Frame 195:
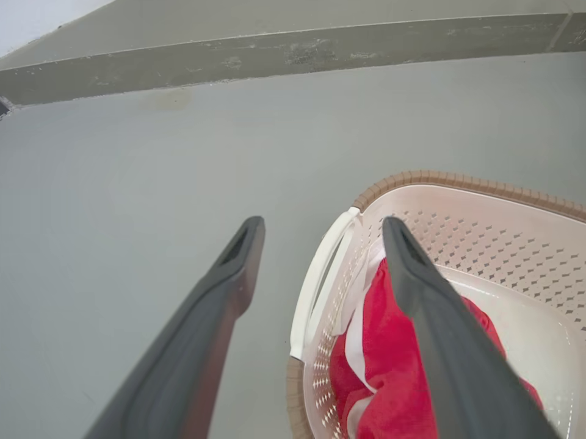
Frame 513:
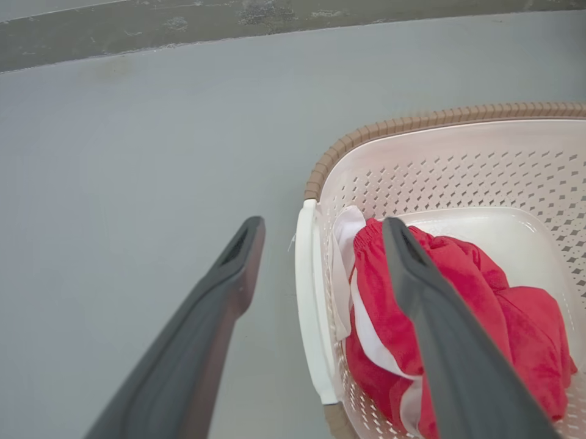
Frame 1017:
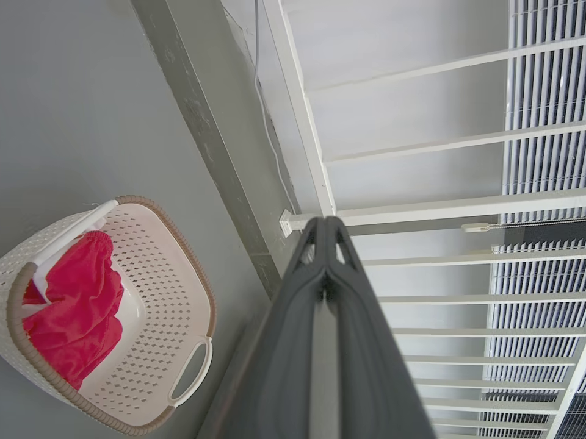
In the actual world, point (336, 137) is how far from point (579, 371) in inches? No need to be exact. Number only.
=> 47
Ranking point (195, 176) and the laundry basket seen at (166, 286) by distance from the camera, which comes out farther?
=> point (195, 176)
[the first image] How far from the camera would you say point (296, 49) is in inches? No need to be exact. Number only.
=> 19
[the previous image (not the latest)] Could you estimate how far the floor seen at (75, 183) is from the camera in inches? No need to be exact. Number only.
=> 15
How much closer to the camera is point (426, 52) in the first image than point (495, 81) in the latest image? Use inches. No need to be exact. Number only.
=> 13
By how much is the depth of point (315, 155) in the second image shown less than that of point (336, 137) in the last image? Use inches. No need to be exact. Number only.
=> 26
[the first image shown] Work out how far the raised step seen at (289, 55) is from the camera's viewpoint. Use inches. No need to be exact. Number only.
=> 19
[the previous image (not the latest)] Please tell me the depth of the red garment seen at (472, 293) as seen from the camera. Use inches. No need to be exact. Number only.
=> 7
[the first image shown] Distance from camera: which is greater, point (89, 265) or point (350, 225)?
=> point (89, 265)
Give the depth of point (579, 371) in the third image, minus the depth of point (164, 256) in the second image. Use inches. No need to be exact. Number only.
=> 24
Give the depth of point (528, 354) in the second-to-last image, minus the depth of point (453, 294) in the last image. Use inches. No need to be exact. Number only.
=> -38
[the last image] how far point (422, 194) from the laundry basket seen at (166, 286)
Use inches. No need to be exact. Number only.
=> 36
